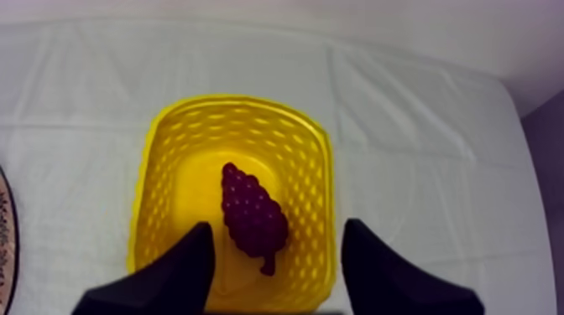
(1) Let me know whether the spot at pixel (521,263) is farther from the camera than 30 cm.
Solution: yes
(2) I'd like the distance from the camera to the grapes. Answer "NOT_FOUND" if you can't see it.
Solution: 34 cm
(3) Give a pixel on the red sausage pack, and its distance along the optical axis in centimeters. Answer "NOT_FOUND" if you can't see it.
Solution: NOT_FOUND
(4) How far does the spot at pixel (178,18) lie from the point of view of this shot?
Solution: 48 cm
